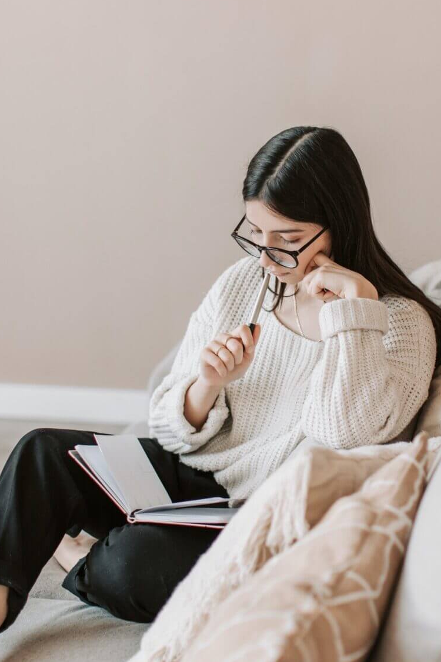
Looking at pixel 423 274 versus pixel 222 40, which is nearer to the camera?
pixel 423 274

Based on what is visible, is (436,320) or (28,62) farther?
(28,62)

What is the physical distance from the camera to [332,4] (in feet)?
8.48

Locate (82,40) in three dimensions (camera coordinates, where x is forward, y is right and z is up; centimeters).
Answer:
(275, -36, 75)

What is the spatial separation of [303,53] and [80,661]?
1.73m

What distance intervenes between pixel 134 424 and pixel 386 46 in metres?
1.18

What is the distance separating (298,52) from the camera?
8.66 feet

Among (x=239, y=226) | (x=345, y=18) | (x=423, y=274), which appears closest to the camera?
(x=239, y=226)

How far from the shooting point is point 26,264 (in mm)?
2976

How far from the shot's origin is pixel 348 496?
1031 millimetres

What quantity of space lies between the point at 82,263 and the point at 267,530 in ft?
6.51

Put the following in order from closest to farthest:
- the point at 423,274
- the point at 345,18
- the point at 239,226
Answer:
the point at 239,226 → the point at 423,274 → the point at 345,18

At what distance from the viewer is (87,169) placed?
9.34ft

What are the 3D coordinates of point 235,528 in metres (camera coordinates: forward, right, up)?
(1.07, 0.02, -0.19)

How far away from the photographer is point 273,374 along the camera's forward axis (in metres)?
1.72

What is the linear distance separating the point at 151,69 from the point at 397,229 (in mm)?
756

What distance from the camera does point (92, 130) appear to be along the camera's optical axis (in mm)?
2812

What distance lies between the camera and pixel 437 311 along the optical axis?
1.69 metres

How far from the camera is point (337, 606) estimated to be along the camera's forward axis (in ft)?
2.86

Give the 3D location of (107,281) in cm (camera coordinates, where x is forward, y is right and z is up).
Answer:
(293, -31, 14)

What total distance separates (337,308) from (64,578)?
563mm

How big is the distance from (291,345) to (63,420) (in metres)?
1.47

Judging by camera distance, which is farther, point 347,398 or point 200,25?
point 200,25
